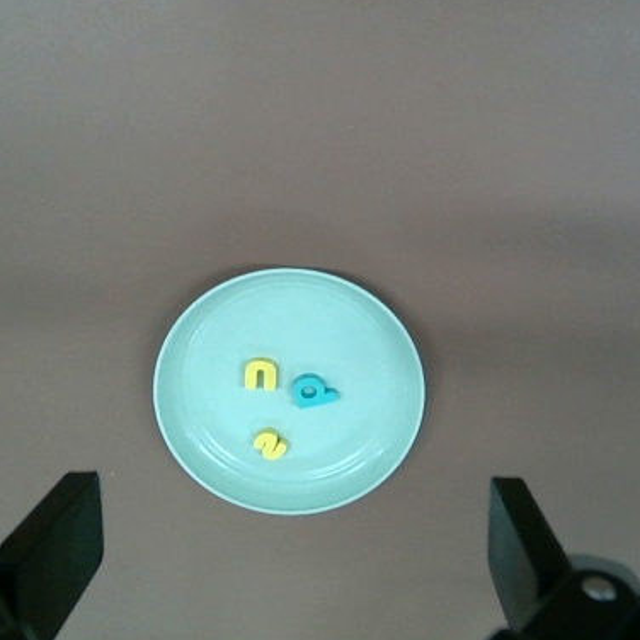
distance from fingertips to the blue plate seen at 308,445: 36.2 cm
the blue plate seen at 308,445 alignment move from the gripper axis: left by 1.4 cm and down by 13.1 cm
